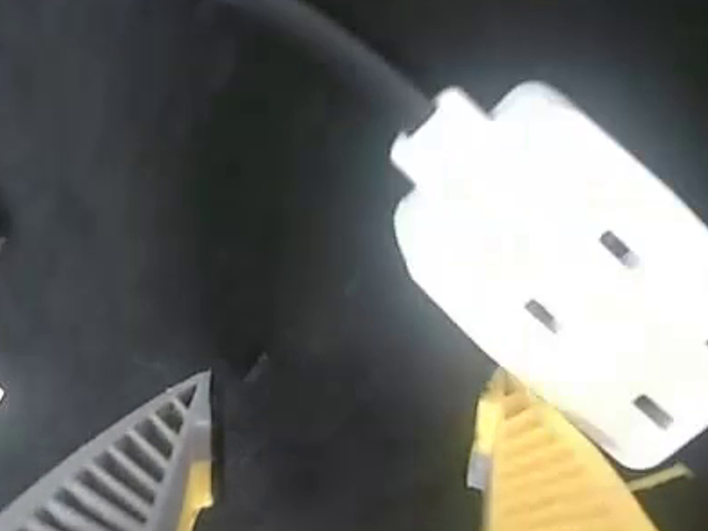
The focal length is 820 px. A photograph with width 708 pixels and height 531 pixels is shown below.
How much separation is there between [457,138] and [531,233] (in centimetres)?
1.7

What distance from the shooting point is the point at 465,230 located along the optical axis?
113 millimetres

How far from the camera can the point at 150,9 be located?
98 millimetres

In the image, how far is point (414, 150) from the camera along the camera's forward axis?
0.108 metres

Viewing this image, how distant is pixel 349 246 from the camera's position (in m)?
0.116

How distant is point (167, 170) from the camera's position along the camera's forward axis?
108 millimetres

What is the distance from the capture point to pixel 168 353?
12.1cm

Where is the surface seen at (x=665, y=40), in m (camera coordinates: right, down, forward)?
(0.039, -0.028, 0.107)

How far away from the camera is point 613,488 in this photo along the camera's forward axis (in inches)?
3.99

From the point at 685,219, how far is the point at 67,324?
0.087 m

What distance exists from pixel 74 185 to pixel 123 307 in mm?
19

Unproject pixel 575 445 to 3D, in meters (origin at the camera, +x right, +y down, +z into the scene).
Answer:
(0.029, 0.024, 0.110)

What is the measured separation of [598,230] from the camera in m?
0.113

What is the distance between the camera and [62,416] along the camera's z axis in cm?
12.4

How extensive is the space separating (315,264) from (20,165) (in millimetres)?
42

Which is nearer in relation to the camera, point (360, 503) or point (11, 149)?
point (11, 149)

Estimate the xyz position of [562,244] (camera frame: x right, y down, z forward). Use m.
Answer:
(0.028, -0.003, 0.114)

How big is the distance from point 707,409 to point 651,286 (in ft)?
0.077

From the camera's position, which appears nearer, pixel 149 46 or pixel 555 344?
pixel 149 46
